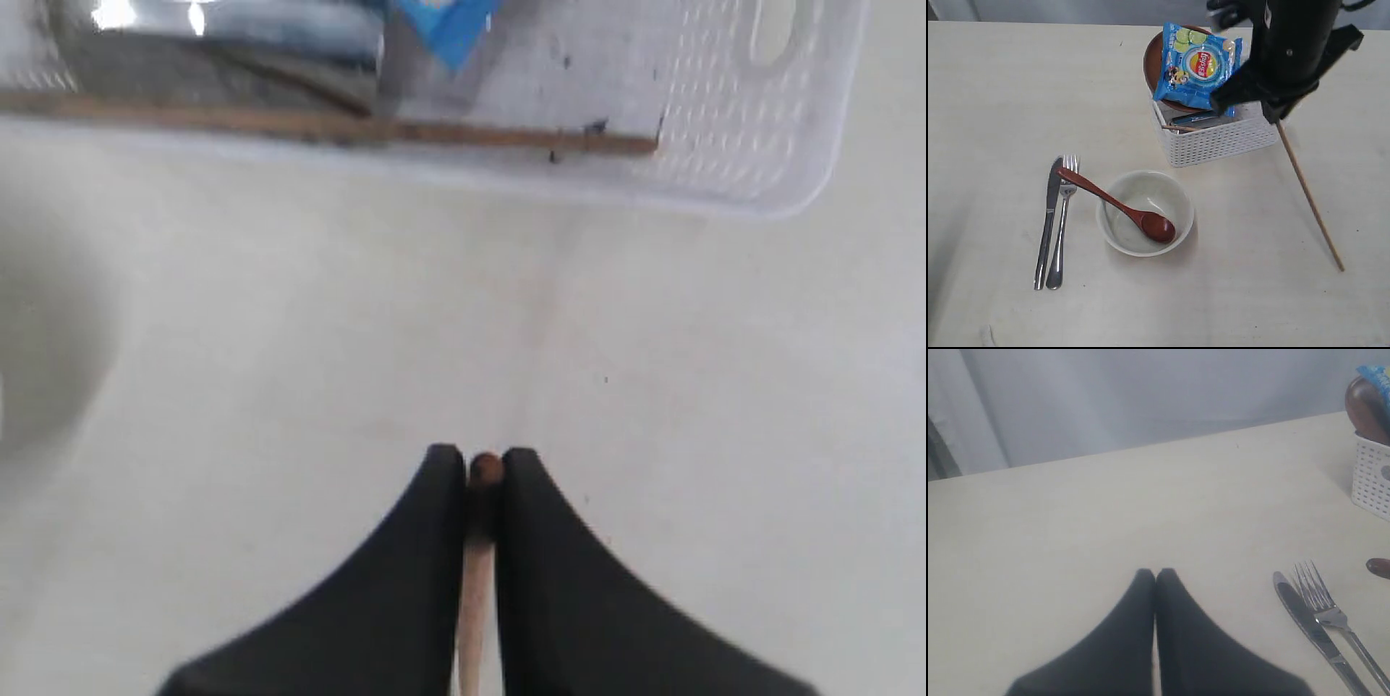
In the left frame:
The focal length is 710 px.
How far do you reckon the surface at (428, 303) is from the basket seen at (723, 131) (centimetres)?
13.3
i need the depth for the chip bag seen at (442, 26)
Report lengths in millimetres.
181
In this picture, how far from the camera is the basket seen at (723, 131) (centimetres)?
28.0
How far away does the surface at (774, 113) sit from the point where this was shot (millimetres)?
282
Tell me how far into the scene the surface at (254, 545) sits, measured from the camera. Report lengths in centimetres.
27.7
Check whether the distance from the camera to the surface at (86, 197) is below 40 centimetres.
Yes
